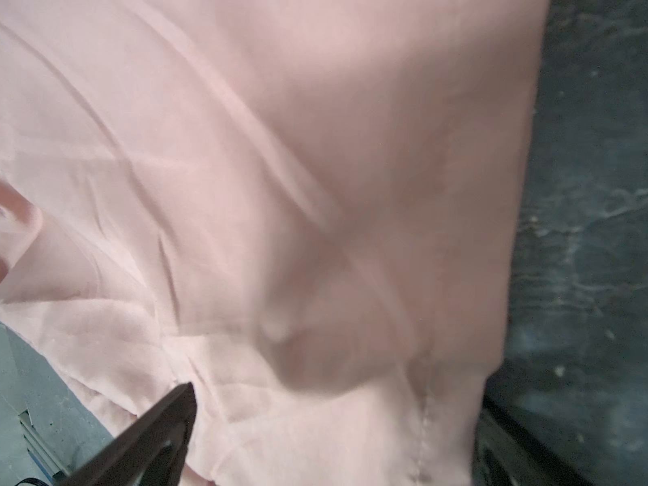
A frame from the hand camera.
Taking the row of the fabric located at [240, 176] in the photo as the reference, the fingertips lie below it.
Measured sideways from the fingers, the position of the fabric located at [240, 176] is 31 mm left.
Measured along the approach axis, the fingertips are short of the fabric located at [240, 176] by 34 mm.
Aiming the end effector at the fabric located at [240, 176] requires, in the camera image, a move up.
